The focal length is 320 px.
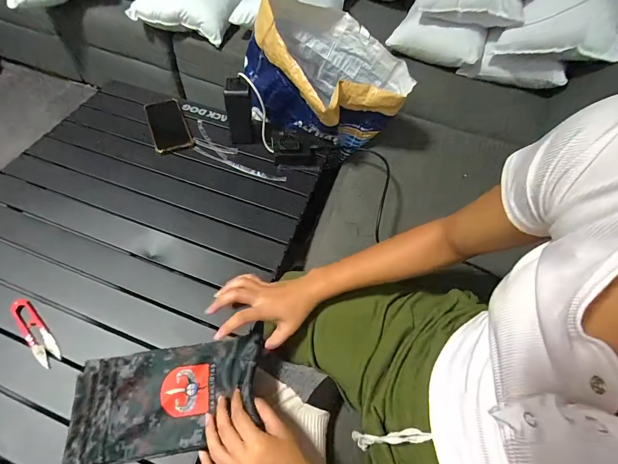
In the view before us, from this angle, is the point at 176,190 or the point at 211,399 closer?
the point at 211,399

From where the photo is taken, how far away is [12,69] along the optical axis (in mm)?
1389

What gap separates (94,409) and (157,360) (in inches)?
3.46

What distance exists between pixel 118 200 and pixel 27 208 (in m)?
0.160

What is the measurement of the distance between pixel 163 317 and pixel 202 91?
0.957 m

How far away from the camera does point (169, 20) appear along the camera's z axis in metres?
0.943

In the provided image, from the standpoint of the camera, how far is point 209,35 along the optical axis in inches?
37.30

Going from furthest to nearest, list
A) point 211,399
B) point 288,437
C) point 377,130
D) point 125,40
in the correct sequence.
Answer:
1. point 125,40
2. point 377,130
3. point 211,399
4. point 288,437

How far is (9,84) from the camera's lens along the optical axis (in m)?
1.381

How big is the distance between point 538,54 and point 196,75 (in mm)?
1027

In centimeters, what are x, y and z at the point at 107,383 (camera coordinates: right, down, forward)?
(-26.8, 19.9, 41.1)

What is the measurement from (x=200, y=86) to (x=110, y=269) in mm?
869

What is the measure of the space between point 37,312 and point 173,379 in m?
0.244

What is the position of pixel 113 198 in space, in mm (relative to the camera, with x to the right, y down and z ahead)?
(-380, -65, 587)

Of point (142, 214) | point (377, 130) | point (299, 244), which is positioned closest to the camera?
point (142, 214)

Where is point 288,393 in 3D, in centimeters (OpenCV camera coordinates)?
(-3.1, 23.1, 47.0)

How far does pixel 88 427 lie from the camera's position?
0.388 metres

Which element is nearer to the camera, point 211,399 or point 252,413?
point 252,413

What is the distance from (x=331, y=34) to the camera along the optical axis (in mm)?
677

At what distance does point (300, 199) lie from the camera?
24.88 inches

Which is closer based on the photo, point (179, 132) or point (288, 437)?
point (288, 437)

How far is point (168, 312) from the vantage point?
0.486 metres

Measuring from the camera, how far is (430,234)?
0.455 metres
